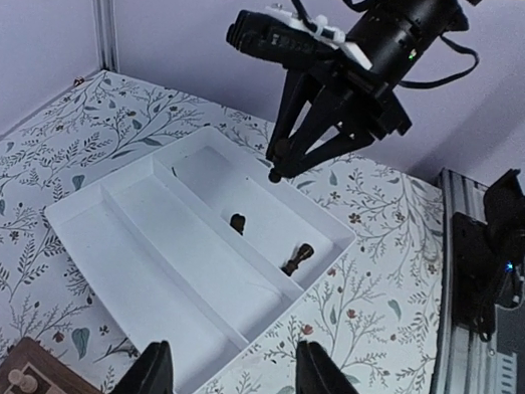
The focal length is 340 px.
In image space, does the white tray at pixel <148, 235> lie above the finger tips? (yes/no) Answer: Yes.
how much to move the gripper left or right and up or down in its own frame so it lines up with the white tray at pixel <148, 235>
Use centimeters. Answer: 10.2 to the left, 13.7 down
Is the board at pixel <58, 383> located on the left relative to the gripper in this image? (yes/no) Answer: Yes.
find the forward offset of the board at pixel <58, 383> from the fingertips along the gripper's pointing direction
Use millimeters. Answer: 78
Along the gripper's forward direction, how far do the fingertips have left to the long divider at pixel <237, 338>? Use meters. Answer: 0.148
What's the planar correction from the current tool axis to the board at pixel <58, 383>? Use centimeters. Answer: 15.4 to the left, 17.4 down
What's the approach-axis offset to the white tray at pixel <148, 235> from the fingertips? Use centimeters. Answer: 26.6
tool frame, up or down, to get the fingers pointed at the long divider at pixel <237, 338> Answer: down
